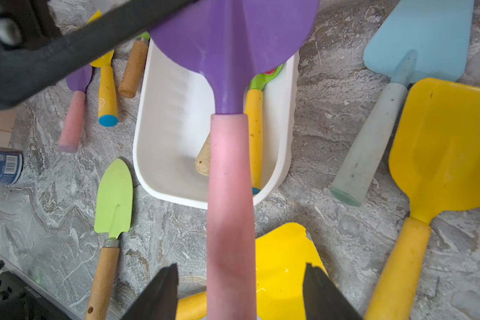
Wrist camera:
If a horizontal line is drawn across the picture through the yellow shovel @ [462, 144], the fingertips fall below it.
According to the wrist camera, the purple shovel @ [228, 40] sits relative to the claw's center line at 3.1 inches up.
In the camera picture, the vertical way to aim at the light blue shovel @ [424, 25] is up.
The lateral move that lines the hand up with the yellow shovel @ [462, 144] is 6.5 inches right.
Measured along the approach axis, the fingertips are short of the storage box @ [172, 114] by 8.5 inches.
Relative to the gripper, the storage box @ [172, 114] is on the left.
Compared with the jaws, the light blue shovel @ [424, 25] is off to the right.
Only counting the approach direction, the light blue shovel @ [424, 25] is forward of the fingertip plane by 6.5 inches.
